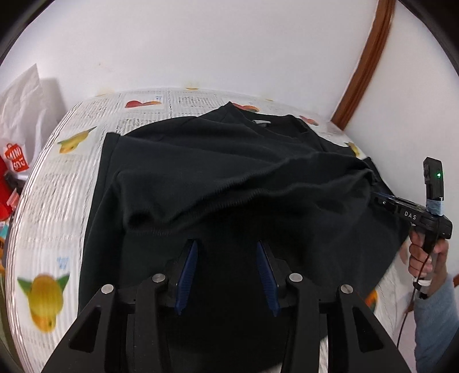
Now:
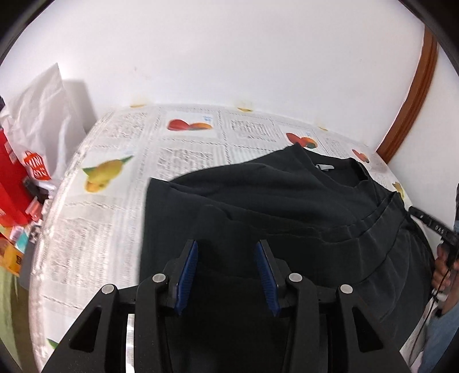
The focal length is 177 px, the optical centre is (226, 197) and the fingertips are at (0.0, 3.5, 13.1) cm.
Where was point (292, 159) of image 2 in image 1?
[225, 114]
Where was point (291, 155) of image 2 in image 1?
[224, 112]
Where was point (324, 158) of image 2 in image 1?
[261, 115]
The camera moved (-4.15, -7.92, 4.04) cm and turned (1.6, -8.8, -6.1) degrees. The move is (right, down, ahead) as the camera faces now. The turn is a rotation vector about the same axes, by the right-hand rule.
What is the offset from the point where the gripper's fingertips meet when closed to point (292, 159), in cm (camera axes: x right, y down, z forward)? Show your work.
Match in image 1: (225, 114)
Lens distortion: too large to triangulate
Estimated depth ≈ 24.9 cm
Right of the camera ≈ 9.9 cm
Down from the camera ≈ -5.7 cm
From the fingertips = (right, down, depth) − fingertips = (9.9, -5.7, 24.9) − (0.0, 3.5, 13.1) = (9.9, -9.2, 11.8) cm
Between the fingers? no
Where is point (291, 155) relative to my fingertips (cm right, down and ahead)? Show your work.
Match in image 1: (224, 112)
Lens distortion: too large to triangulate
Estimated depth ≈ 25.2 cm
Right of the camera ≈ 9.8 cm
Down from the camera ≈ -6.4 cm
From the fingertips = (right, down, depth) − fingertips = (9.8, -6.4, 25.2) − (0.0, 3.5, 13.1) = (9.8, -9.9, 12.1) cm
Between the fingers? no
